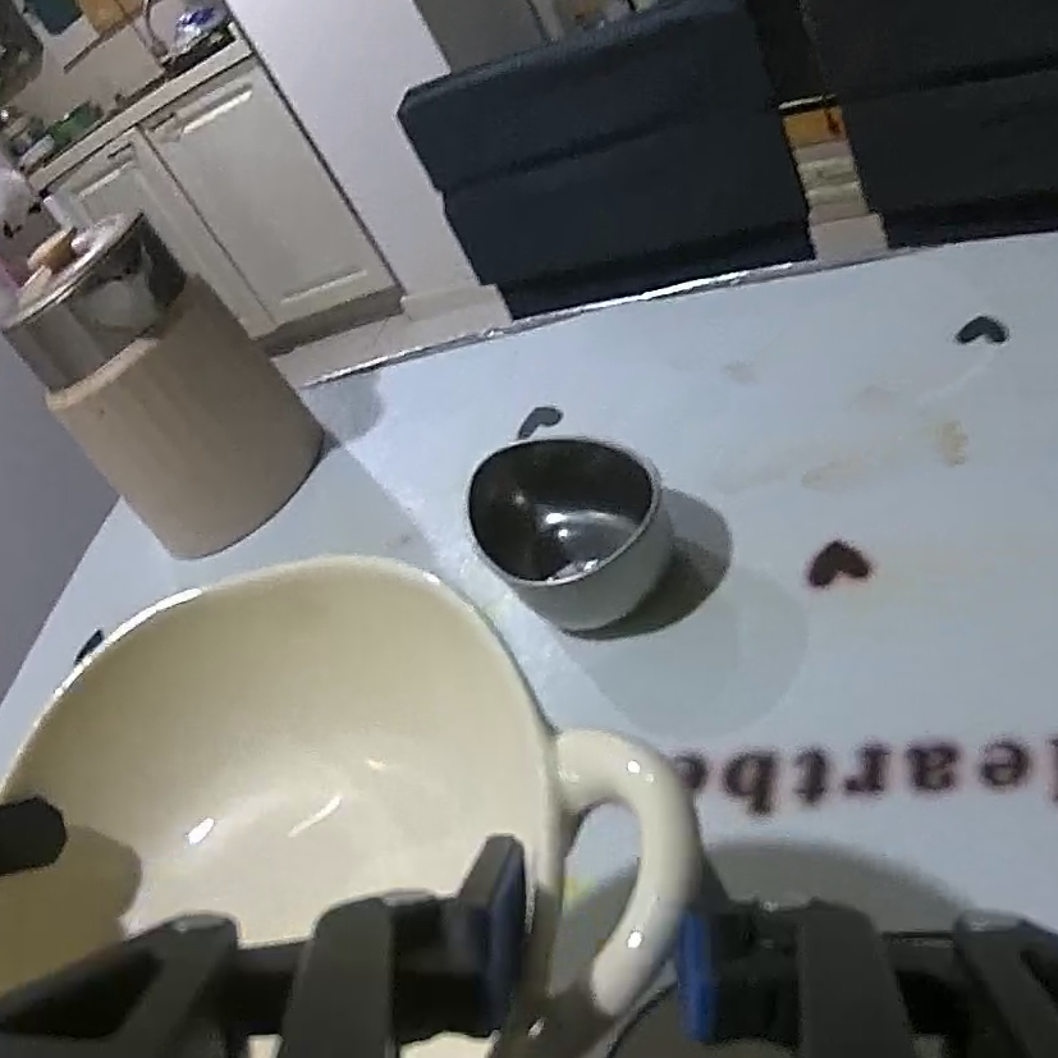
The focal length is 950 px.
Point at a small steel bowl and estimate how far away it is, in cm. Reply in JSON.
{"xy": [564, 514], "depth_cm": 46.9}
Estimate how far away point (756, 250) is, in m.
0.892
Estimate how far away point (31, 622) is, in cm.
99.3
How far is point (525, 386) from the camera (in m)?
0.575
